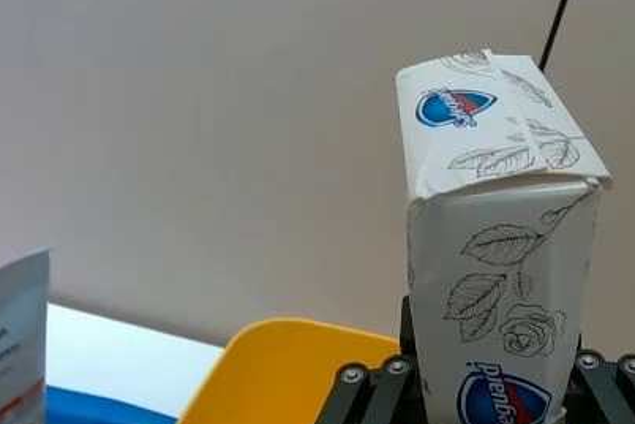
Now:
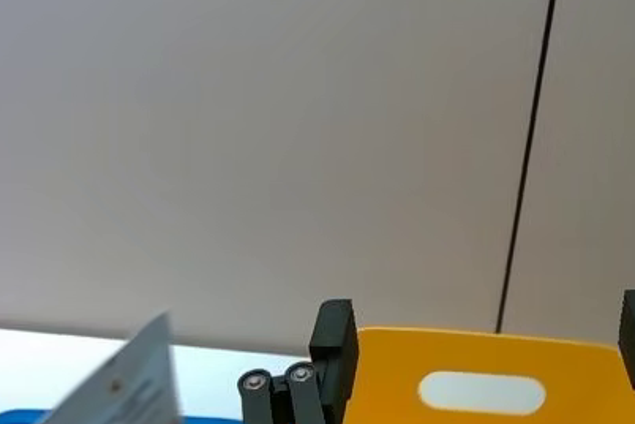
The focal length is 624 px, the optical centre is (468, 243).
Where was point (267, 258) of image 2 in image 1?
[209, 233]
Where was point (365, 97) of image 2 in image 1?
[345, 72]
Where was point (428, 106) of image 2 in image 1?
hidden
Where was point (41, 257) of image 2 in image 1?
out of view
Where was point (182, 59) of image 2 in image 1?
out of view
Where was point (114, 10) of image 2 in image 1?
out of view
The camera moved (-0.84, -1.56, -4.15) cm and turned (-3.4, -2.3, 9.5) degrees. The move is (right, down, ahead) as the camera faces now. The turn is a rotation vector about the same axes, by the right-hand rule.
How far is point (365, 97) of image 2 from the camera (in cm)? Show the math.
In image 1: (345, 72)
Lens distortion: small
Corrected for the turn = (345, 72) rotated by (3.4, 2.3, -9.5) degrees = (339, 54)
Parallax in y = 54 - 97 = -43 px
Pixels from centre = 54 - 243 = -189 px
Depth = (focal length * move down - pixels from centre * move ahead) / parallax = (624 * (-1.56) - (-189) * (-4.15)) / (-43) = (-973.44 - 784.35) / (-43) = -1757.79 / (-43) = 40.9 cm
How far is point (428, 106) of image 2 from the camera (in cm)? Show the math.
In image 1: hidden, so can't triangulate
Estimated depth ≈ 41.2 cm
